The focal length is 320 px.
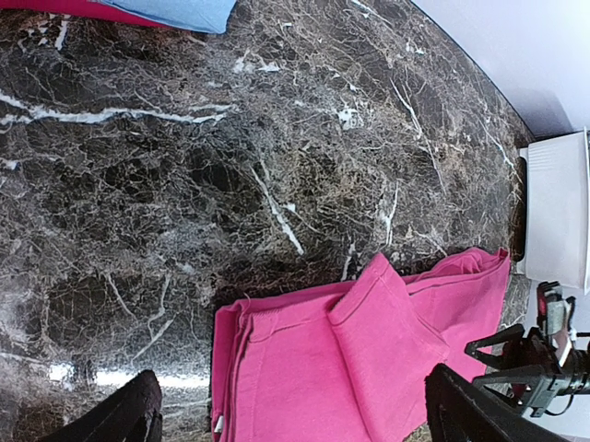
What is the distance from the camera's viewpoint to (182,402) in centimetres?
21.8

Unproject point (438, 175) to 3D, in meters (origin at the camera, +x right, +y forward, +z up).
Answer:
(0.198, 0.379, 0.061)

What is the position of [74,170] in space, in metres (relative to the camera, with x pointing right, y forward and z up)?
(-0.144, 0.179, 0.035)

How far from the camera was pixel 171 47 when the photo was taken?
0.684 ft

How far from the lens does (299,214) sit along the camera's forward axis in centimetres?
27.0

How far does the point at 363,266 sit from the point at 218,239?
6.02 inches

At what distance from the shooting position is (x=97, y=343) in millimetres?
186

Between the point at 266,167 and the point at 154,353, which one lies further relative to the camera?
the point at 266,167

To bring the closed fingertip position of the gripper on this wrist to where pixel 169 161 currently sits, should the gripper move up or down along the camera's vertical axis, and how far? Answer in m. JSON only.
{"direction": "up", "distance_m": 0.097}

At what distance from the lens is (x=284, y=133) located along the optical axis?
0.856 ft

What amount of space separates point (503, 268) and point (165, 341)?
1.506 feet

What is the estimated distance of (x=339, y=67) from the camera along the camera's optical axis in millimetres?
292

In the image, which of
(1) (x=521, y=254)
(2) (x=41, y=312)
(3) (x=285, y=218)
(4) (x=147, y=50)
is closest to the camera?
(2) (x=41, y=312)

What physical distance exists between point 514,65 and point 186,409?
2.411ft

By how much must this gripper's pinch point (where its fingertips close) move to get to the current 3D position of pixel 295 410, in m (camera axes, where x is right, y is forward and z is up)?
(0.005, 0.151, -0.110)

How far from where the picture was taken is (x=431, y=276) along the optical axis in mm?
326

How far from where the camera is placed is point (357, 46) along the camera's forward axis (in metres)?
0.305

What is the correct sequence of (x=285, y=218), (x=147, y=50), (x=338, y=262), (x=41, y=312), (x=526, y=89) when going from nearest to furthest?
(x=41, y=312) < (x=147, y=50) < (x=285, y=218) < (x=338, y=262) < (x=526, y=89)

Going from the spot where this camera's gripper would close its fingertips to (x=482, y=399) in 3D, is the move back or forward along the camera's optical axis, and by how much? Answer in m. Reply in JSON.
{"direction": "back", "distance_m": 0.029}

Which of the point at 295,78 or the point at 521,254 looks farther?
the point at 521,254

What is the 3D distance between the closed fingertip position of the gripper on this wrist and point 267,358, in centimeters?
13.8

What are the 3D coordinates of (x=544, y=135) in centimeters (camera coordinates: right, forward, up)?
(72.0, 65.7, 24.2)

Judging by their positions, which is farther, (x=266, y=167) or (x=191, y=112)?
(x=266, y=167)

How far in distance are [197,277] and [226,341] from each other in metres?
0.053

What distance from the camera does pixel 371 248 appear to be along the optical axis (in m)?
0.315

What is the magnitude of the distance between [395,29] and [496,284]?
1.266 feet

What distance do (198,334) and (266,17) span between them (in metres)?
0.281
